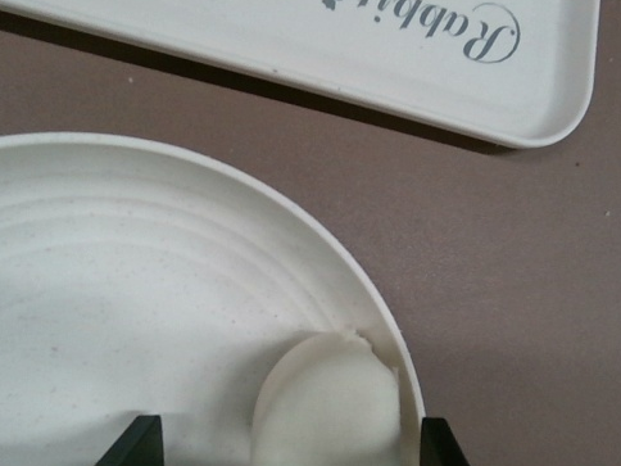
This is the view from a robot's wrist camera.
Q1. whether the surface at (x=529, y=220) is farther from the viewer than the surface at (x=136, y=146)
Answer yes or no.
A1. Yes

Q2. Camera distance of the plate located at (x=87, y=284)? Roughly is fine. Reply in plain English.
A2. From the viewpoint of this photo, the plate located at (x=87, y=284) is 15 centimeters away.

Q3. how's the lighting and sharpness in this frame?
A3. dim, soft and slightly grainy

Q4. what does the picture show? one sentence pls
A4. A wrist-camera view of a smooth white bun-like lump on a round off-white plate, with a pale tray bearing dark script lettering behind it on a brown surface and dark gripper tips at the bottom edge.

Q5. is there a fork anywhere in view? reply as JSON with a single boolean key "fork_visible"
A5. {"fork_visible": false}

